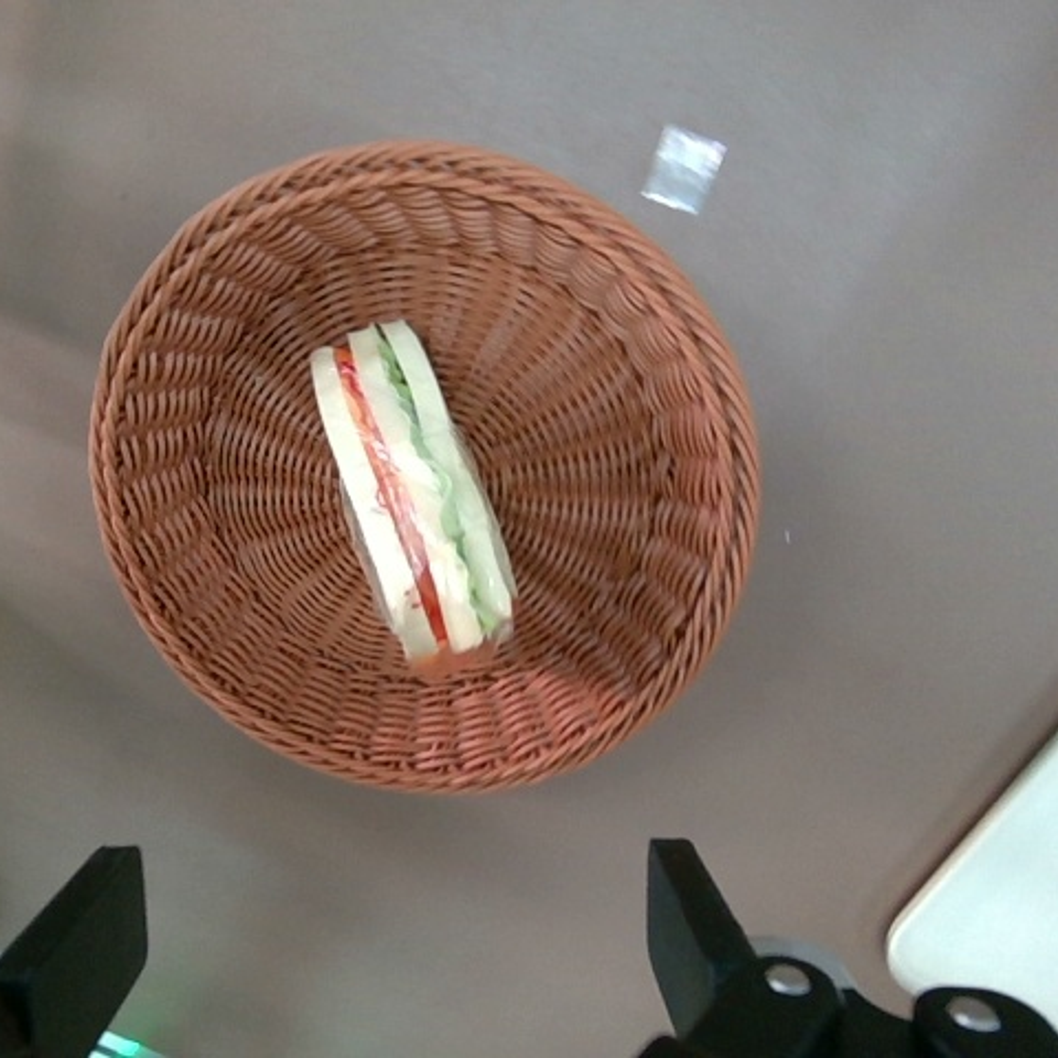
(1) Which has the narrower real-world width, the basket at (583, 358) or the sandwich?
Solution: The sandwich.
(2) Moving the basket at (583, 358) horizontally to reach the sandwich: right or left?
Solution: Left.
